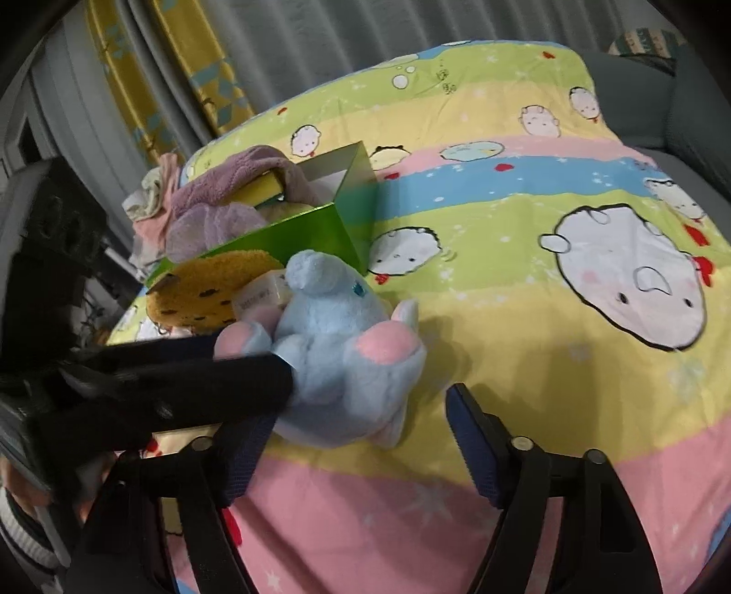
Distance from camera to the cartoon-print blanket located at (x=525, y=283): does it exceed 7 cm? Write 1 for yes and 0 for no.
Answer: 1
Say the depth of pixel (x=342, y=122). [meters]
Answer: 0.451 m
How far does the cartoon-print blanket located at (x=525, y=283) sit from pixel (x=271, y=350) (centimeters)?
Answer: 15.9 cm
